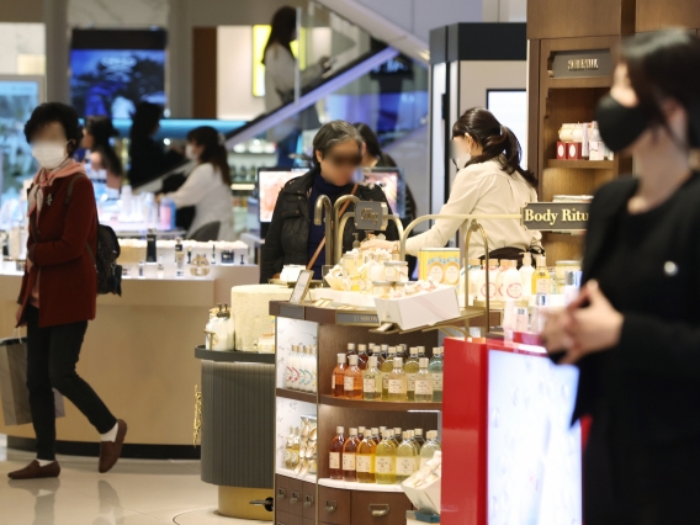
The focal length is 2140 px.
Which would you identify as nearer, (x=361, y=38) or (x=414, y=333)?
(x=414, y=333)

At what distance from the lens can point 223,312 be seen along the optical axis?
922cm

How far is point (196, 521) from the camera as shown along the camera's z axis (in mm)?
9365

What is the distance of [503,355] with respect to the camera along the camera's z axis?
19.3ft

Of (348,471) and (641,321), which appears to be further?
(348,471)

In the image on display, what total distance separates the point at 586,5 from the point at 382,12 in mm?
8075

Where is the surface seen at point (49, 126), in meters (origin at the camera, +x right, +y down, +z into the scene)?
(-1.50, -0.68, 10.69)

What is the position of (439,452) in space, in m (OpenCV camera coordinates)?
(0.30, 0.64, 7.16)

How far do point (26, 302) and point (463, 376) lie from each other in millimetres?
4570

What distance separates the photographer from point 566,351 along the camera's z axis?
3742 millimetres

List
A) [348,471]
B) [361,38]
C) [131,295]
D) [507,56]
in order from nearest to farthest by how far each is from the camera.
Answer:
[348,471], [131,295], [507,56], [361,38]

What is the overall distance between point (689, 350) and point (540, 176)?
871 centimetres

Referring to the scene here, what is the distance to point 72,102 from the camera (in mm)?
24533

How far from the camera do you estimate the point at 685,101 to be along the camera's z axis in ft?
11.6

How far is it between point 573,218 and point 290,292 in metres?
2.94

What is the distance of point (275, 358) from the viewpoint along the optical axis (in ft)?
27.0

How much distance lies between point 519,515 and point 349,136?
13.2ft

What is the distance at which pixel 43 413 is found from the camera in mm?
10605

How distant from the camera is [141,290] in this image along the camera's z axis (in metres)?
11.6

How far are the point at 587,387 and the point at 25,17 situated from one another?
21.5m

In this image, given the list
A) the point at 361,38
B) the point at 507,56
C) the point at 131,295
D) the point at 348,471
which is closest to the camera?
the point at 348,471

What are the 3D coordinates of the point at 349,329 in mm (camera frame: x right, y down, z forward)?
(-2, 247, 7869)
